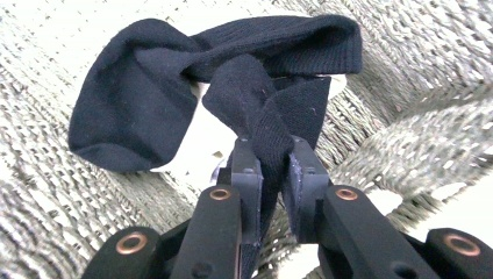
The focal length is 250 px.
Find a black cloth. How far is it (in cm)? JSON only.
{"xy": [115, 115], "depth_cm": 18.2}
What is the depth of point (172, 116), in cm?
18.8
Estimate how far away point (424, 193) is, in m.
0.110
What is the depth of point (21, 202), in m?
0.149
